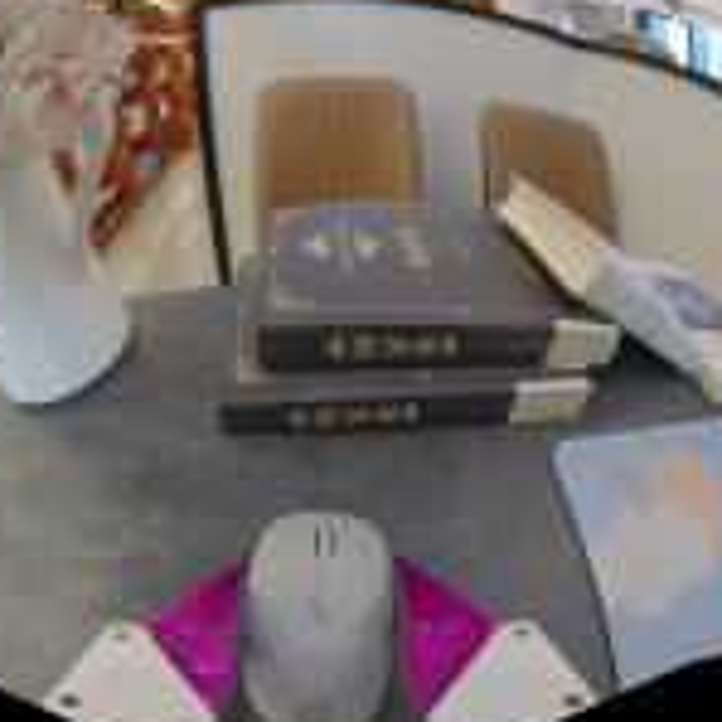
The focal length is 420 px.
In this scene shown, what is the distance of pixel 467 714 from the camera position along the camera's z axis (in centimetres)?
5.9

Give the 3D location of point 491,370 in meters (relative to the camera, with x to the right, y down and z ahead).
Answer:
(0.081, 0.005, 0.253)

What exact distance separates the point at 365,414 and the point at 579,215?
0.967 meters

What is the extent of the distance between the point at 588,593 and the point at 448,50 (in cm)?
128.6

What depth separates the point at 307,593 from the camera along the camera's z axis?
0.113 metres

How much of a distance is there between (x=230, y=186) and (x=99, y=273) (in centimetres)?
101.5

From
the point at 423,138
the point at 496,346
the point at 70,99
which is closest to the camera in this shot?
the point at 70,99

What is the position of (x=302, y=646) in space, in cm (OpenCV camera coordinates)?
(-1.5, 8.3, 10.3)

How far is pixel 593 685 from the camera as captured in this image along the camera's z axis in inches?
5.38

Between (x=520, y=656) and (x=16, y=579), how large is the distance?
249 millimetres

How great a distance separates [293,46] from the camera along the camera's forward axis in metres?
0.904

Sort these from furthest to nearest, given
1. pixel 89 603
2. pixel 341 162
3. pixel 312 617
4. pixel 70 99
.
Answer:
pixel 341 162 → pixel 89 603 → pixel 70 99 → pixel 312 617

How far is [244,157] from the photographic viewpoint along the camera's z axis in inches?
43.32

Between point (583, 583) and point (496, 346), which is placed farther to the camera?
point (496, 346)

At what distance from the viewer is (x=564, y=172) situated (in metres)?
0.863

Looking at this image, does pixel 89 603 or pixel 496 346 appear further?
pixel 496 346

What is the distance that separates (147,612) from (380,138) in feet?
3.591

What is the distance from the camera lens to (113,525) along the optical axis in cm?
19.1

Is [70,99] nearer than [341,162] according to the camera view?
Yes

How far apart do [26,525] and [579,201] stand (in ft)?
3.804

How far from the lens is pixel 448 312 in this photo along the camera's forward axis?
0.238m

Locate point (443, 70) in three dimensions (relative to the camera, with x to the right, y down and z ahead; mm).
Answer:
(260, -843, 988)

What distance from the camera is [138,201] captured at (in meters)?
2.582
